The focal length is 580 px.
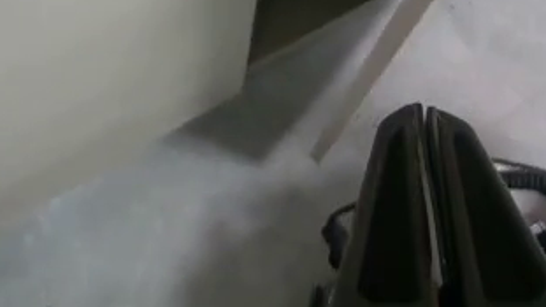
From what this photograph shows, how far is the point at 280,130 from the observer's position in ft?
2.705

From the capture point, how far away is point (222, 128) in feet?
2.681

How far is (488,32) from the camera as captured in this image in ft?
2.924

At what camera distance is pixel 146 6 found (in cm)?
42.2

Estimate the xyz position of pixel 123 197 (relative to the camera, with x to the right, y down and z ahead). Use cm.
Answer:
(-18.5, 5.6, 77.5)

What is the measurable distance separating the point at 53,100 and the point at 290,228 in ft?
1.336

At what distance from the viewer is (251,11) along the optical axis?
0.537 m

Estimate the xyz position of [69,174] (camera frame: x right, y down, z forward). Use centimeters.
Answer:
(-20.0, 2.1, 62.0)

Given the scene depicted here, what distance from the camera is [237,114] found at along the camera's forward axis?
2.699 ft

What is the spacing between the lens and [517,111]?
2.835ft

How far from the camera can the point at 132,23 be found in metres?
0.430

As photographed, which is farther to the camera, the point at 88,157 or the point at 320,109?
the point at 320,109

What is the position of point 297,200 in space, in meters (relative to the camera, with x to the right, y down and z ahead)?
(0.036, 0.066, 0.805)

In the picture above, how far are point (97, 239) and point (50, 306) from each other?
91mm

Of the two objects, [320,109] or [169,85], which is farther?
[320,109]

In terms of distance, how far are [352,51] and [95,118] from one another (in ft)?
1.474

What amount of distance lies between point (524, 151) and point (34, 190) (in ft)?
2.205

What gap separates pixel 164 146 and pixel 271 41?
207 millimetres

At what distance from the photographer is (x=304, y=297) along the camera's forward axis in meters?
0.779

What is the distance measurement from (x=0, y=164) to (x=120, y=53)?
0.453ft

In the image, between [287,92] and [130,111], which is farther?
[287,92]
